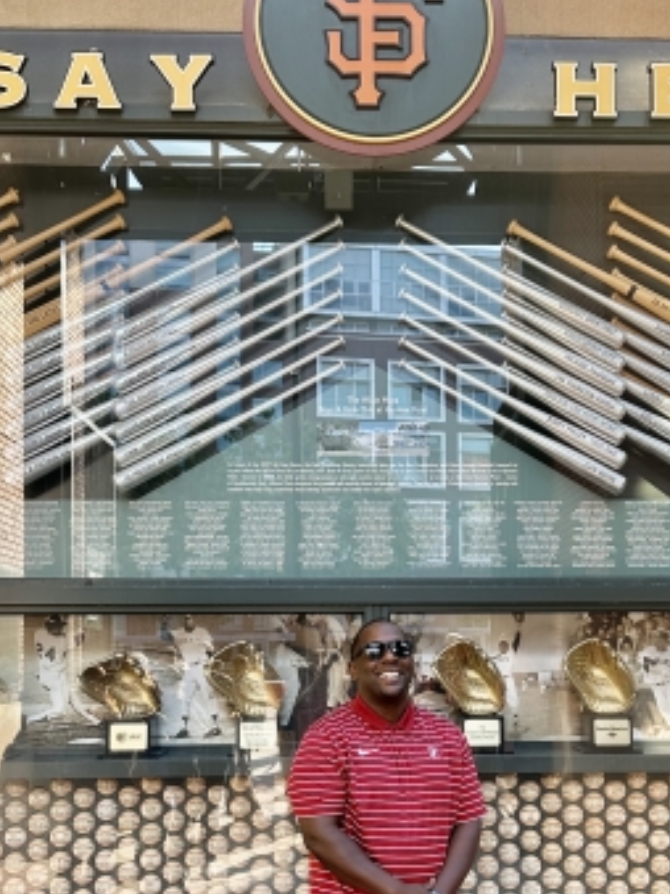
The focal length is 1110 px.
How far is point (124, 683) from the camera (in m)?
3.877
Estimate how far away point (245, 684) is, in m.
3.904
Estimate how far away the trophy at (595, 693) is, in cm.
397.7
